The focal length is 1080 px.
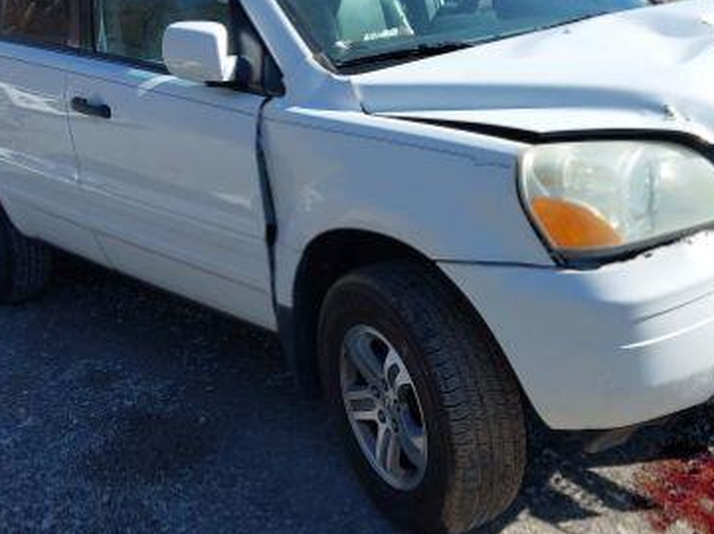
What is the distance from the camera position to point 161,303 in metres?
5.35

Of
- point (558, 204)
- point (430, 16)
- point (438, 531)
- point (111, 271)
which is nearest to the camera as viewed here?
point (558, 204)

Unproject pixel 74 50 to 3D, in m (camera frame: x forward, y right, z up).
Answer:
(4.34, -1.12, 0.86)

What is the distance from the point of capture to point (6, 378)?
4.68 metres

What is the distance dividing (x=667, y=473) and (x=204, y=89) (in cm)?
196

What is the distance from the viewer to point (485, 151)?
2.70 m

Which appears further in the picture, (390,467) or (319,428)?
(319,428)

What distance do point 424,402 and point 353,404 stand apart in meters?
0.44

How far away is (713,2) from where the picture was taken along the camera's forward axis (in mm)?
3830

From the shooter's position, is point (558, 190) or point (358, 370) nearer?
point (558, 190)

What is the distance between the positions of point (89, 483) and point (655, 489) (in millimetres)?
1874

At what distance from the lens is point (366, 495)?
11.2ft

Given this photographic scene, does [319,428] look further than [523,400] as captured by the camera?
Yes

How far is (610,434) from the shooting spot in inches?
113

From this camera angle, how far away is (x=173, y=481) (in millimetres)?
3712

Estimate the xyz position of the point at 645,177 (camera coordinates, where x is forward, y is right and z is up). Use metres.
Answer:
(2.69, 0.73, 0.23)

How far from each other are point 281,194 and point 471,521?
1.13 m

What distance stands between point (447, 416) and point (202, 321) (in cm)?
239

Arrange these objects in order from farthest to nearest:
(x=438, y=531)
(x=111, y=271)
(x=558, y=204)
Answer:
(x=111, y=271)
(x=438, y=531)
(x=558, y=204)

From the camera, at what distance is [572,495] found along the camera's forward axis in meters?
3.42

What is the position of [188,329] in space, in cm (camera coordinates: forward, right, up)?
(499, -76, -28)

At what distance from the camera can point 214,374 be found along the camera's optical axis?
4.49 m
